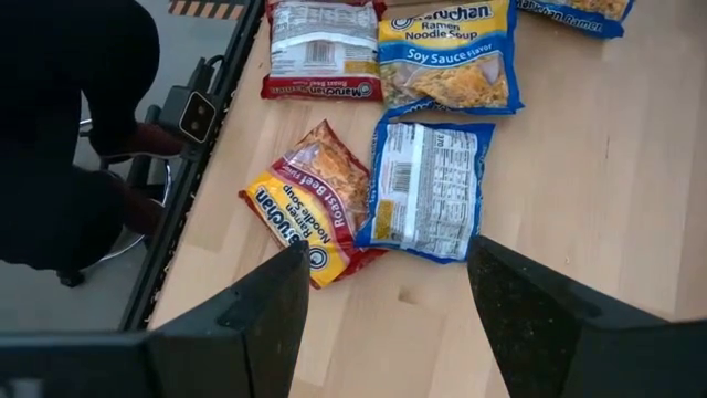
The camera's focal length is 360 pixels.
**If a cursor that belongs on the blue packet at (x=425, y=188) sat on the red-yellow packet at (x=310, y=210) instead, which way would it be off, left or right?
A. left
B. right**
A

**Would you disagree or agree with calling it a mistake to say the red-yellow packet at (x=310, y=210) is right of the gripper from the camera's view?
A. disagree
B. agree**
B

